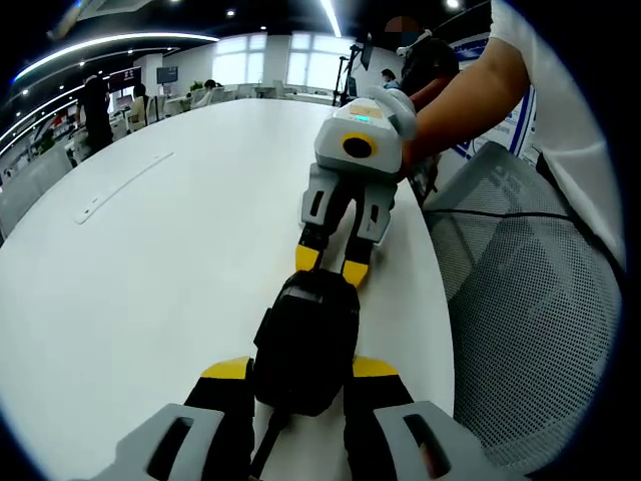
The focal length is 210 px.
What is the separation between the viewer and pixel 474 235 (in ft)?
0.800

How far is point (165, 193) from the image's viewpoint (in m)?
0.288

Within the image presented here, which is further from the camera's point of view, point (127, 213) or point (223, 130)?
point (223, 130)

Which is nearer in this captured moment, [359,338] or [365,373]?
[365,373]

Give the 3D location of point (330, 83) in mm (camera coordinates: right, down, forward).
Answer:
(492, -3845, 3628)

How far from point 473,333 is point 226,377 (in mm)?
246

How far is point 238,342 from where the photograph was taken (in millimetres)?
156

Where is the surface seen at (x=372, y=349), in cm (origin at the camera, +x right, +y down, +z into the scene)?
(5.5, 8.1, 16.3)

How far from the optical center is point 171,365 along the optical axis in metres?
0.130

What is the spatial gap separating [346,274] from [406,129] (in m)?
0.139

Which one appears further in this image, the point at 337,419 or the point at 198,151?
the point at 198,151

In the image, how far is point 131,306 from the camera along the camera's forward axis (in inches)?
6.12

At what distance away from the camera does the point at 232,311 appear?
17.4cm

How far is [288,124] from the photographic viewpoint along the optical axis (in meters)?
0.646

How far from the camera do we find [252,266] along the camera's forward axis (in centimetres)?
21.1

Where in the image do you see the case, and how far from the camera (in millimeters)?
(305, 341), 88 millimeters

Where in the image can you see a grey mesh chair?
(521,321)

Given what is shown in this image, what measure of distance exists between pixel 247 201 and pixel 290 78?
531.6 cm

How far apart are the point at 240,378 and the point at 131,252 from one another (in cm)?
23.3
